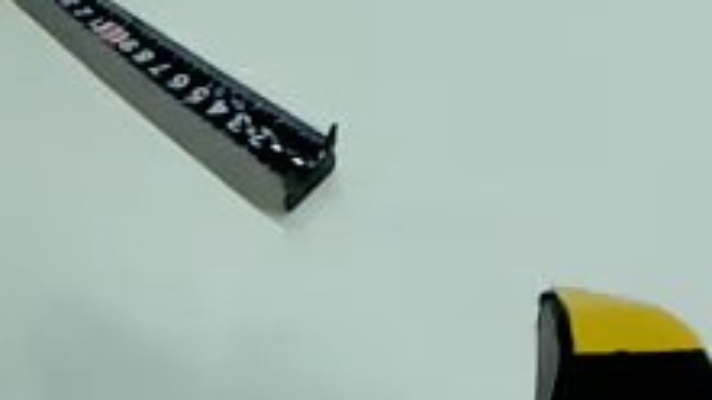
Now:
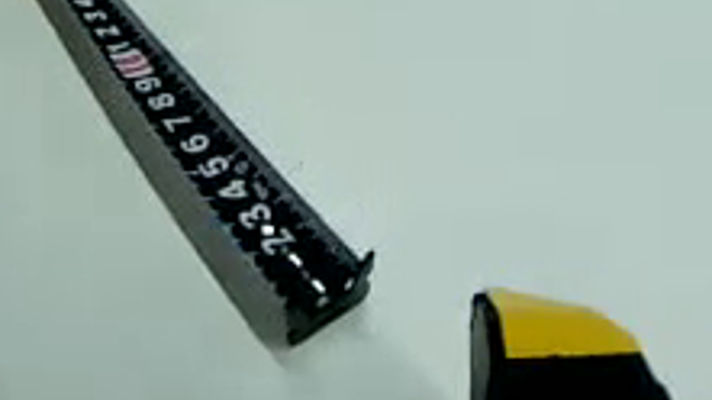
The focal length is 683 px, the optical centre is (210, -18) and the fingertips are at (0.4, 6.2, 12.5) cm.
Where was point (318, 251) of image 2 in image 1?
[294, 136]
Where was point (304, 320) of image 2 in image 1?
[296, 186]
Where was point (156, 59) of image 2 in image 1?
[131, 27]
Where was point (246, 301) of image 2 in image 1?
[246, 189]
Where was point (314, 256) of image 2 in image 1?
[292, 140]
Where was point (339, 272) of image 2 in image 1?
[313, 147]
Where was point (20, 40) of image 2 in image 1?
[7, 38]
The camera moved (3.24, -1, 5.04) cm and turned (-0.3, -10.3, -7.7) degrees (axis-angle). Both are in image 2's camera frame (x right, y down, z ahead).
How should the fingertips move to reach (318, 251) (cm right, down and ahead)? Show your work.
Same point in image 1: (294, 136)
Lens distortion: too large to triangulate
Estimated depth: about 15.3 cm
Right of the camera: about 2.6 cm
Down from the camera: about 6.5 cm
From the fingertips = (right, down, depth) - fingertips = (2.6, 6.5, 15.3) - (0.4, 6.2, 12.5) = (2.2, 0.3, 2.8) cm
Would the fingertips close on that exact spot? no
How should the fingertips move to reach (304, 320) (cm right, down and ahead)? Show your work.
Same point in image 1: (296, 186)
Lens distortion: too large to triangulate
Estimated depth: about 14.3 cm
Right of the camera: about 2.2 cm
Down from the camera: about 7.8 cm
From the fingertips = (right, down, depth) - fingertips = (2.2, 7.8, 14.3) - (0.4, 6.2, 12.5) = (1.8, 1.6, 1.8) cm
Would the fingertips close on that exact spot? no
